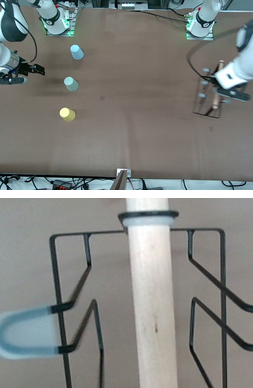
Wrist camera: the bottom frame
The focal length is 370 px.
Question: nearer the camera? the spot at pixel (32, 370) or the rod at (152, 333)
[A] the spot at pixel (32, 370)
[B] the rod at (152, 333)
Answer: [B]

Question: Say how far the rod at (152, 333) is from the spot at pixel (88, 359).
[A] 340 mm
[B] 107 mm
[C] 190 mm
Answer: [A]

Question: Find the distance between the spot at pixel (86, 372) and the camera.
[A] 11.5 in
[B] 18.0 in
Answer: [B]

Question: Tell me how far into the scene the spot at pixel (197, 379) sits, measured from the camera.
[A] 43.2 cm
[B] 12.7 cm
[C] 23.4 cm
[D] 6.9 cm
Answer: [A]

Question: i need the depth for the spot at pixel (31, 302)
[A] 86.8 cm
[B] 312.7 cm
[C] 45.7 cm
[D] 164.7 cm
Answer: [C]

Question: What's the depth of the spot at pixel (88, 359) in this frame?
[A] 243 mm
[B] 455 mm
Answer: [B]

